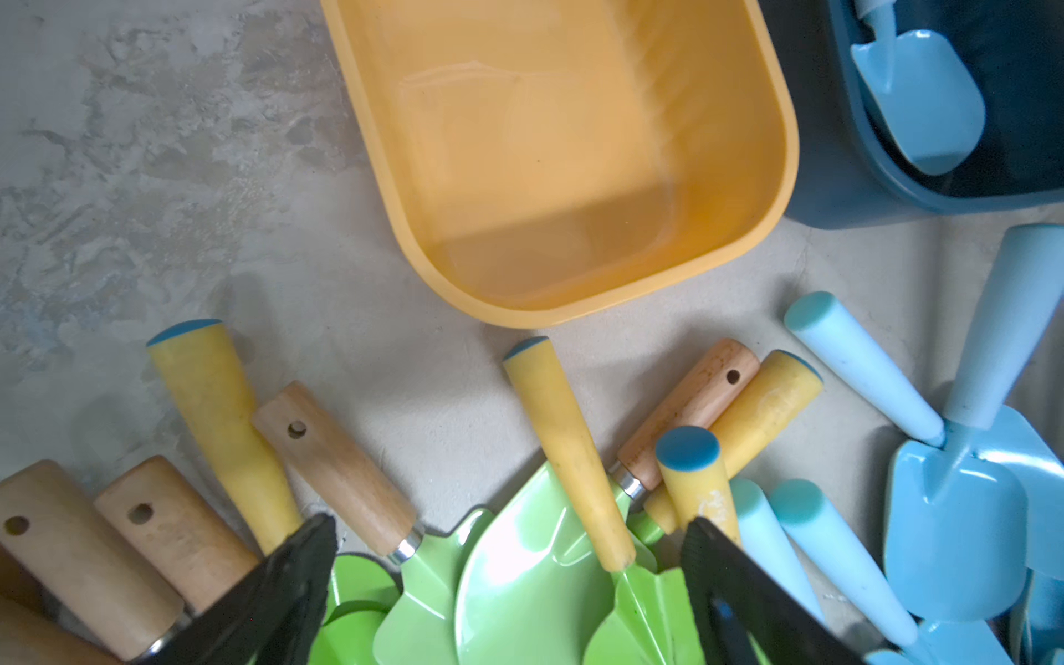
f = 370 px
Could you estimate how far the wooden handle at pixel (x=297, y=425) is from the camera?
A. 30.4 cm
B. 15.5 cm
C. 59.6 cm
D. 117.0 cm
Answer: B.
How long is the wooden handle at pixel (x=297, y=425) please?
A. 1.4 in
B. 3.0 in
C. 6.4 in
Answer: B.
